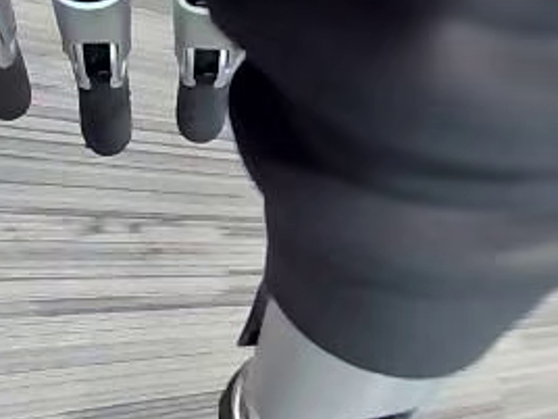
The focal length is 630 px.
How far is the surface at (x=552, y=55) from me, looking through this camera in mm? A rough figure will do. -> 60
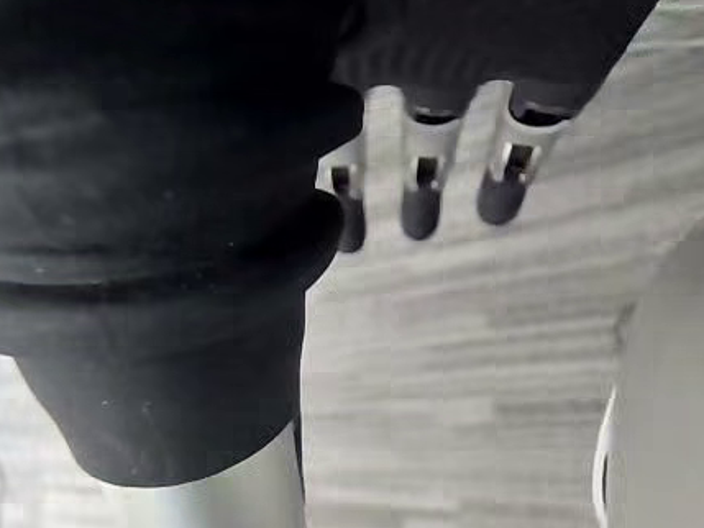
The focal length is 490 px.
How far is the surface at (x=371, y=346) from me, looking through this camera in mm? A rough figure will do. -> 737
